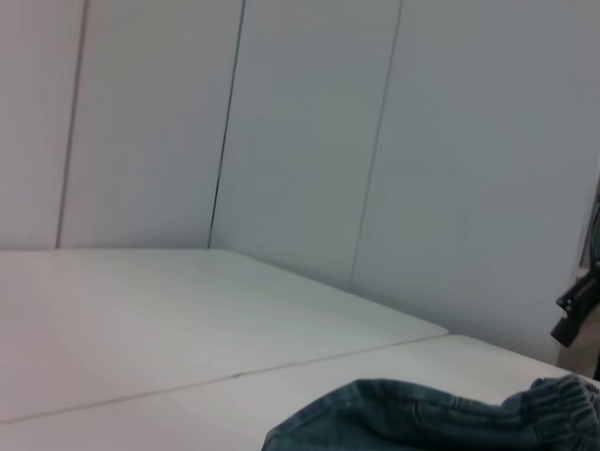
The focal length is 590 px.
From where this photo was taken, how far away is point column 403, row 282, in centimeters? Its depth is about 108.0 centimeters.
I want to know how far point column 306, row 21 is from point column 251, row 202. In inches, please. About 15.6 inches.
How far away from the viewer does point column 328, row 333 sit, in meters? Approximately 0.827 meters.
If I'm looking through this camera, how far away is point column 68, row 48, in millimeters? It's 1007 millimeters away.
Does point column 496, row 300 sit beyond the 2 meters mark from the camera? no
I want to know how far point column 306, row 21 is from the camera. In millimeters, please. 1224 millimeters.
